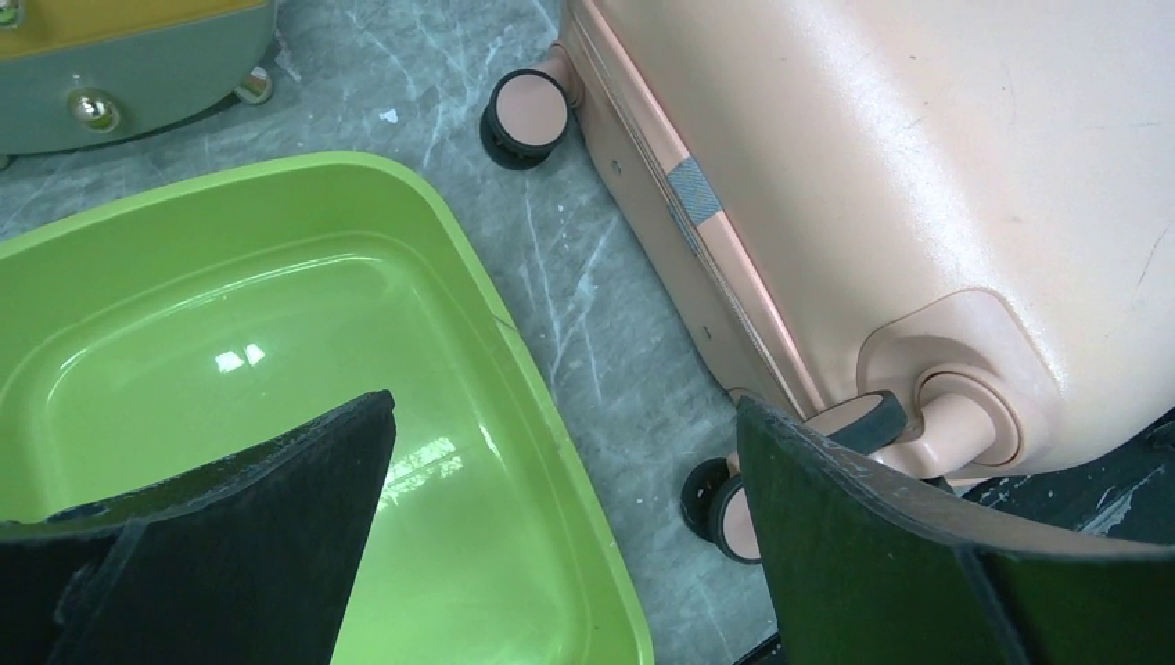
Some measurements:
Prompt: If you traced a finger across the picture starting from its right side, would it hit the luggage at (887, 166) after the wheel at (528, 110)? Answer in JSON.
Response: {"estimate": "no"}

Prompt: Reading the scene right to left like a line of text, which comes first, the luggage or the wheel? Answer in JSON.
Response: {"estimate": "the luggage"}

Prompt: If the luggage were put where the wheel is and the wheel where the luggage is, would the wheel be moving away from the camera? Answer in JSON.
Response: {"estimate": "no"}

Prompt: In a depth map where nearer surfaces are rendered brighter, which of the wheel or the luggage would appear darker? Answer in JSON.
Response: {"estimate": "the wheel"}

